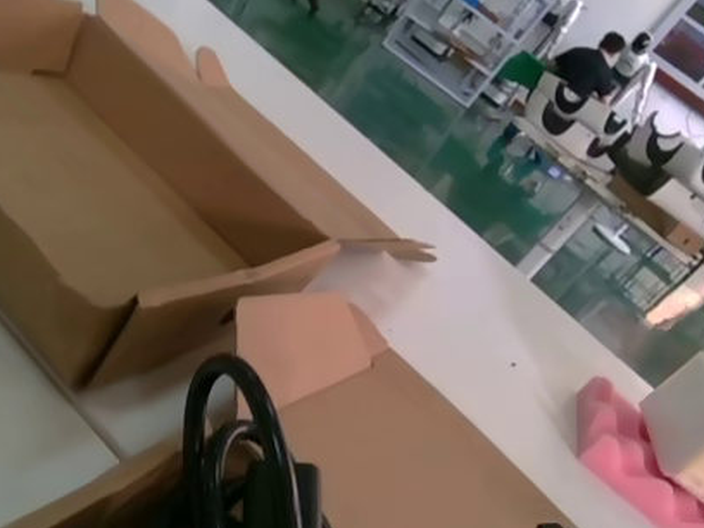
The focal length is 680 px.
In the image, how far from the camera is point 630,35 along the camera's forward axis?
590.3cm

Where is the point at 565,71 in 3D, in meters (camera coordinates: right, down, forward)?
(1.527, -1.383, 4.967)

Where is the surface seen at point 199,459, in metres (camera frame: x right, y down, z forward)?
(-0.047, 0.060, 0.202)

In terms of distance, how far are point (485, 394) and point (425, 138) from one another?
3.905 m

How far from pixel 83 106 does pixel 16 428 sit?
27.9 cm

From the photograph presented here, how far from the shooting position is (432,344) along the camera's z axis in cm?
49.2

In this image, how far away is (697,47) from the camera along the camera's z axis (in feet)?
18.783

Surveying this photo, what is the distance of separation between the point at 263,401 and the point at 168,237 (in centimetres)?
22.7

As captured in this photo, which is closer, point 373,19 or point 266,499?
point 266,499

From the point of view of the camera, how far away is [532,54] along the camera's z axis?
5.585 meters

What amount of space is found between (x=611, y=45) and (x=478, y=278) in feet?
17.419

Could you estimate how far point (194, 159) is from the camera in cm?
42.9

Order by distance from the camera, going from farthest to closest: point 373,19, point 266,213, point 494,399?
point 373,19
point 494,399
point 266,213

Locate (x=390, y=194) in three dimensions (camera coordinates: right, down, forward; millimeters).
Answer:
(40, -73, 711)

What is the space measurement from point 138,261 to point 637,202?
5.197 ft

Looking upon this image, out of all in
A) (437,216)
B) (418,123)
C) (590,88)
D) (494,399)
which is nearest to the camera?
(494,399)

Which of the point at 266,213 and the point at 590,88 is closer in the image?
the point at 266,213

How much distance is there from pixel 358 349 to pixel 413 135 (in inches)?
152.91

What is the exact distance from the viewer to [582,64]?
16.140 ft

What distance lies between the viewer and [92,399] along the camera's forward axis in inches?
10.61

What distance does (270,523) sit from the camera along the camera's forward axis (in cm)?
17.7

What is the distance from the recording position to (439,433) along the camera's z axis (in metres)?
0.375

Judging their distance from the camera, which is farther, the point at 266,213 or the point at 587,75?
the point at 587,75
